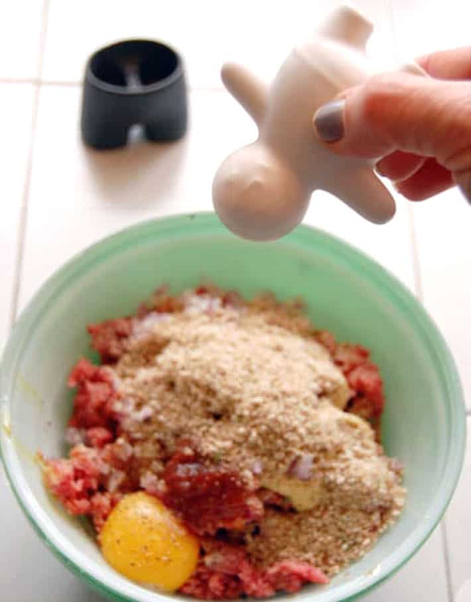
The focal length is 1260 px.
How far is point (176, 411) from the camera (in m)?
0.52
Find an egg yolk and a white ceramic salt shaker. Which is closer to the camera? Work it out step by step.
Egg yolk: at (149, 543), depth ≈ 49.5 cm
White ceramic salt shaker: at (292, 139), depth ≈ 43.0 cm
Compare the depths: 43.0 < 49.5
Closer: white ceramic salt shaker
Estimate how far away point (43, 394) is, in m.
0.53
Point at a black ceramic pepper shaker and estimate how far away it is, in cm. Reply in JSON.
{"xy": [133, 94], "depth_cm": 61.9}
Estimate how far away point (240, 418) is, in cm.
50.7
